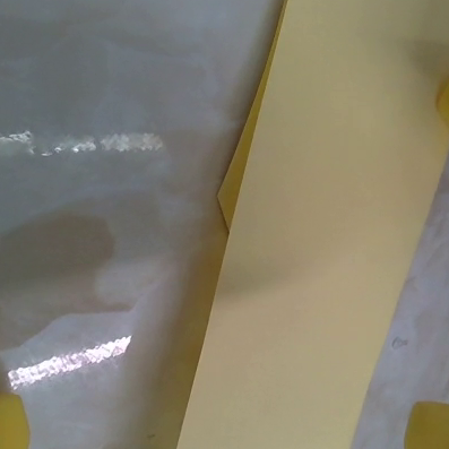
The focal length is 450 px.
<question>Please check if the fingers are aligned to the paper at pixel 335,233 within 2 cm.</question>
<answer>no</answer>
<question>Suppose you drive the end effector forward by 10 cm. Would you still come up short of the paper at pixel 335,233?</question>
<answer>no</answer>
